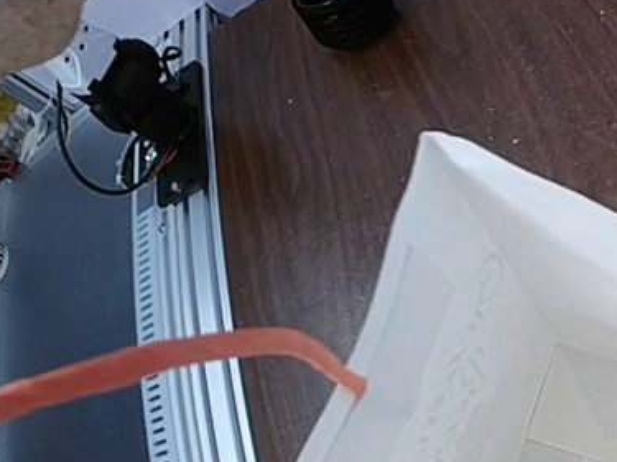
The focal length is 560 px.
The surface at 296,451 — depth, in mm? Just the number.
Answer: 421
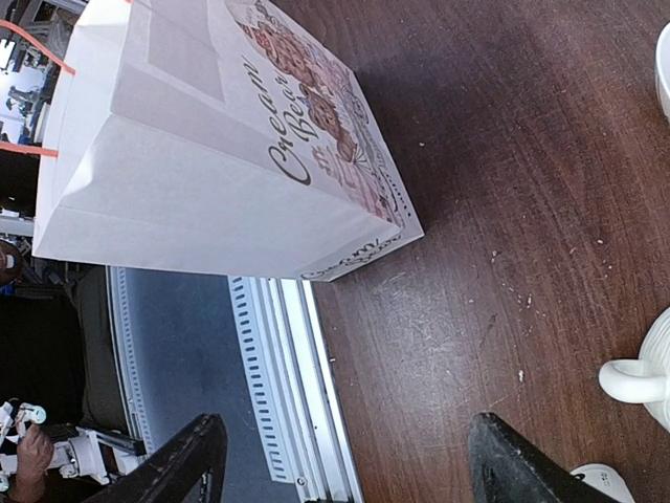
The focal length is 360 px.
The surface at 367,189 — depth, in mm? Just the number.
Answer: 233
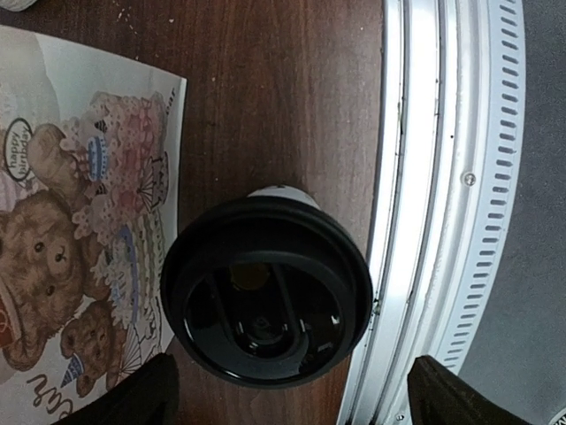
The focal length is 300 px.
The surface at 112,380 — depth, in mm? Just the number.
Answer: 129
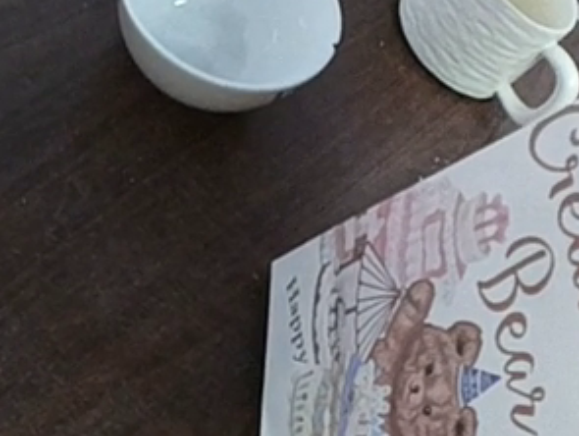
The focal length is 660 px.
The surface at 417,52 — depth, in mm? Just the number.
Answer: 437
